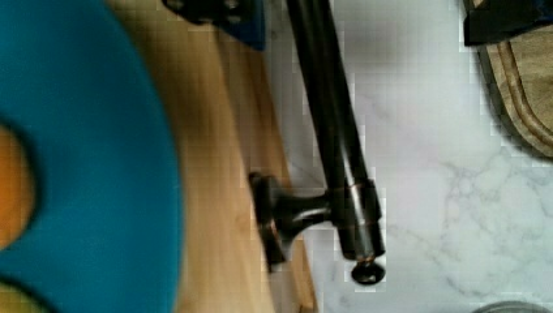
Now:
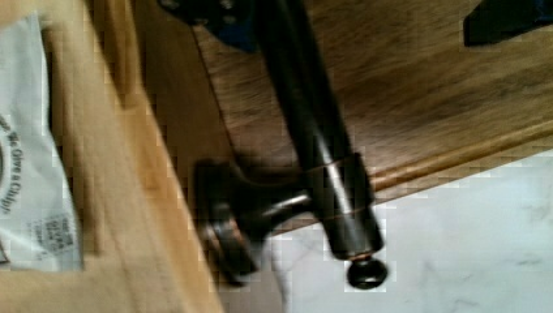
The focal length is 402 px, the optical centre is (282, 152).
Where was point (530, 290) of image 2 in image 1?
out of view
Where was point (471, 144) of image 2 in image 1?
out of view
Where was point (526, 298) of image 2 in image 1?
out of view
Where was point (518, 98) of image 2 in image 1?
out of view
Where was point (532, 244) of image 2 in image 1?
out of view
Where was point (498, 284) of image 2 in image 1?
out of view
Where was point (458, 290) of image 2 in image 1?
out of view
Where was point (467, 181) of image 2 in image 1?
out of view
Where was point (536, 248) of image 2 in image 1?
out of view
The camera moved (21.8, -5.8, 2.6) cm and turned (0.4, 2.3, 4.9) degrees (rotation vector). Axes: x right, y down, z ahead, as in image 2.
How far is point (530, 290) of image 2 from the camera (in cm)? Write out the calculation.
Same point in image 1: out of view, so can't triangulate
Depth by eye ≈ 22.7 cm
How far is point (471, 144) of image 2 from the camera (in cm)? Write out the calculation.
Same point in image 1: out of view, so can't triangulate
Depth by eye ≈ 21.3 cm
